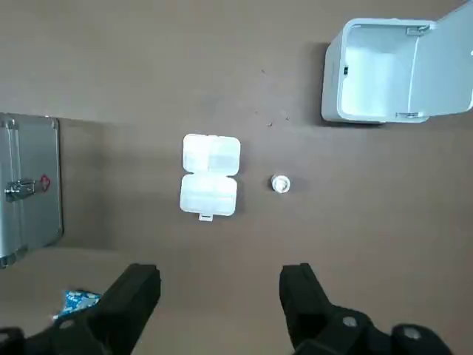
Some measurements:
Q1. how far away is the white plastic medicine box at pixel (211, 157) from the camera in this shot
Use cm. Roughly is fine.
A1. about 56 centimetres

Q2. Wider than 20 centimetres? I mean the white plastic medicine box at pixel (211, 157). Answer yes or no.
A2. no

